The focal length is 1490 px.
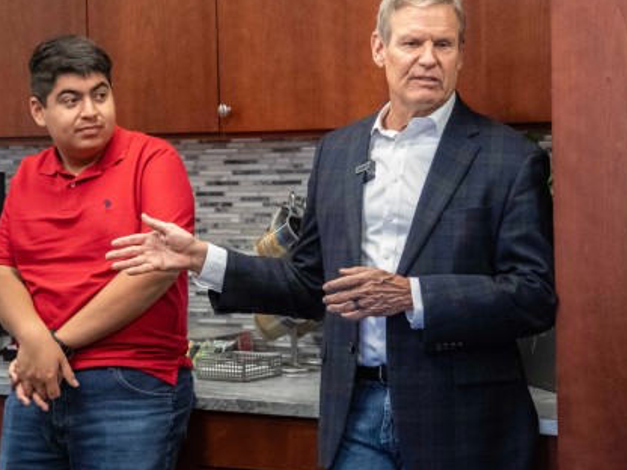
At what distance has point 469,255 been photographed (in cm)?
275

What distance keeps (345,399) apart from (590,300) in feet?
1.59

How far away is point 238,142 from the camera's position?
408 cm

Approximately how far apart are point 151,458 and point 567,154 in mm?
1079

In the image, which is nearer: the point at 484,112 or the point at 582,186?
the point at 582,186

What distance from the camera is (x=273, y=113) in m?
3.65

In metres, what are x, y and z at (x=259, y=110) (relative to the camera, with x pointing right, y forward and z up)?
(-0.13, 3.67, 0.31)

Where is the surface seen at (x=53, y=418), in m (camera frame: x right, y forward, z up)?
(-0.55, 3.14, -0.39)

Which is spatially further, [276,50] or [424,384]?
[276,50]

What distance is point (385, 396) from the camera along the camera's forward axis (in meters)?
2.78

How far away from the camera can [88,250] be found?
316 centimetres

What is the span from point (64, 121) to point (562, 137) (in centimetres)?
106

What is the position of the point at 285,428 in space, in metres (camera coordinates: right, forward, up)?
(-0.06, 3.19, -0.41)

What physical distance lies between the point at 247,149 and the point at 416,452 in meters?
1.53

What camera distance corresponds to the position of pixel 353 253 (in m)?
2.82

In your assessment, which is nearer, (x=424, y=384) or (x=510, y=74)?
(x=424, y=384)

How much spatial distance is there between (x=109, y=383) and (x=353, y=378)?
60 centimetres

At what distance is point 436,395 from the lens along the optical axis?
272cm

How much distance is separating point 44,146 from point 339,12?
110 centimetres

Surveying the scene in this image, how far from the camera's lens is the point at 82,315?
308 cm

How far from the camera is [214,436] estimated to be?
3.28 m
